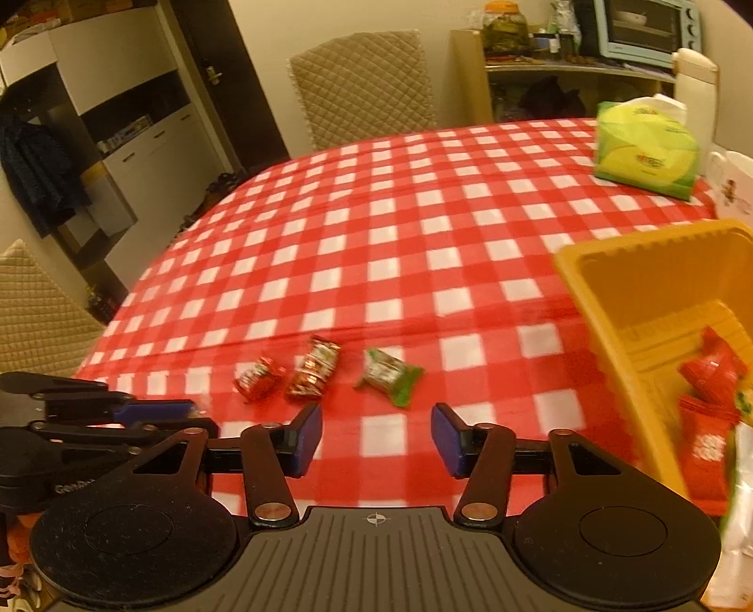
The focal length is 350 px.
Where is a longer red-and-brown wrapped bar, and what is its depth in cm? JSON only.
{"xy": [314, 369], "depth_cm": 24.2}
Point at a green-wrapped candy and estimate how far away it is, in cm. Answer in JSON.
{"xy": [388, 375], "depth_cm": 22.6}
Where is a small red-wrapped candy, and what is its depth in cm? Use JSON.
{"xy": [258, 377], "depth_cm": 24.7}
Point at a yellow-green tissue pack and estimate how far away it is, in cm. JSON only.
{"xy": [644, 150], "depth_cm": 27.2}
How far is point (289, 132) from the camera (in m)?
1.234
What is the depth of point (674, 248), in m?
0.175
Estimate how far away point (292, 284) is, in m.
0.338
